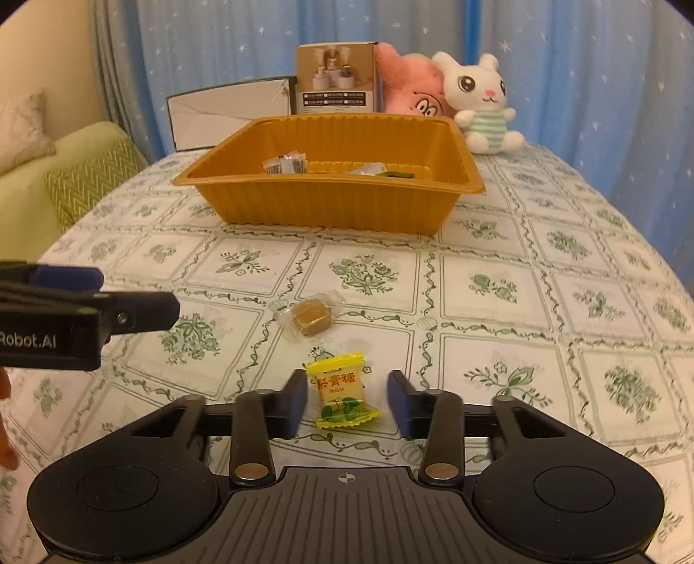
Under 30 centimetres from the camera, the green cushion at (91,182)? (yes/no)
No
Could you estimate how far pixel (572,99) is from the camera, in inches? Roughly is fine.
Depth: 20 inches.
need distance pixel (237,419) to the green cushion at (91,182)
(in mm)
It comes to 1272 millimetres.
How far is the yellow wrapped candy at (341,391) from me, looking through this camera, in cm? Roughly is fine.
Depth: 16 centimetres.
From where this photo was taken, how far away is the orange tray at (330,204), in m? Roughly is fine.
The camera is 0.27 metres from the orange tray at (330,204).
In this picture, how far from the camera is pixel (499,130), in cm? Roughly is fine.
That's 43 centimetres.
